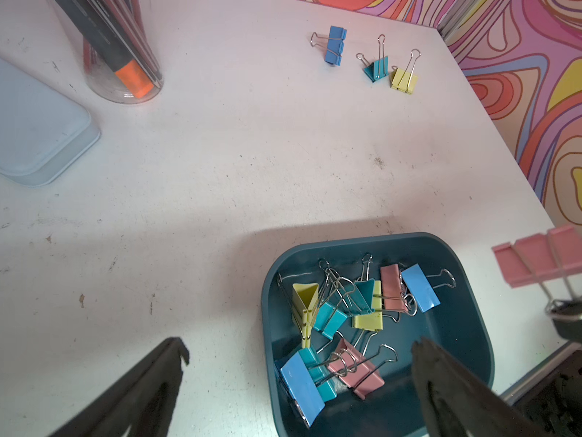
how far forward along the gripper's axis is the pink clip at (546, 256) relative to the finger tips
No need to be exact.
Roughly 9 centimetres
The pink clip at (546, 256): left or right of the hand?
Right
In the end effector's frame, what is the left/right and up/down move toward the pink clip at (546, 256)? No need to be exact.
Right: 19 centimetres, down: 2 centimetres
